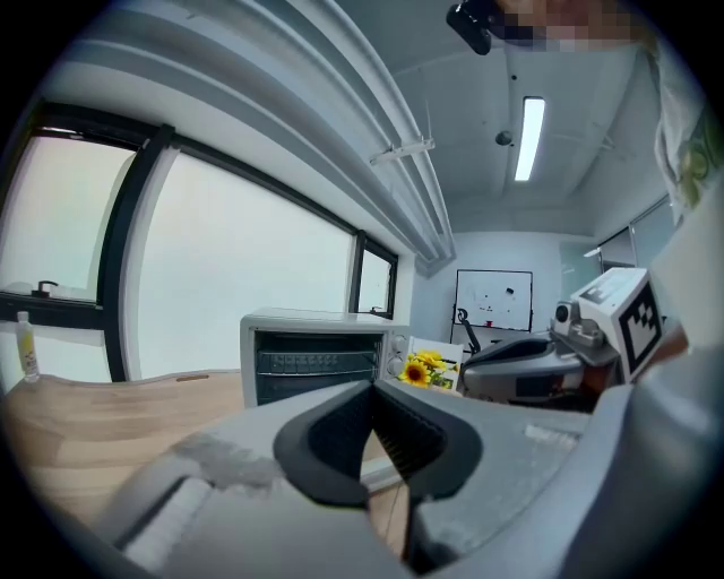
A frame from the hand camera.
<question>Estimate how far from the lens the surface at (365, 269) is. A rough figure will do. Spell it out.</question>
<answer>One hundred ninety-six centimetres.</answer>
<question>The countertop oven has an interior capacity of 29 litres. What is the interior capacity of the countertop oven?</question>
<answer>The countertop oven's interior capacity is 29 litres.</answer>
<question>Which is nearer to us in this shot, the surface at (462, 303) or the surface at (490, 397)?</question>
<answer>The surface at (490, 397).</answer>
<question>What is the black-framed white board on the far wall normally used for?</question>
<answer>It is normally used for writing or drawing on with erasable markers.</answer>
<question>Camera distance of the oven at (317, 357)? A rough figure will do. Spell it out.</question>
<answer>Forty-one centimetres.</answer>
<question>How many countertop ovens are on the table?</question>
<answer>Just one</answer>
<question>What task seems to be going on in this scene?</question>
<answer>Using a gripper at a table</answer>
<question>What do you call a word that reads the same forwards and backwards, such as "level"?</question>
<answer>A word that reads the same in both directions is called a palindrome.</answer>
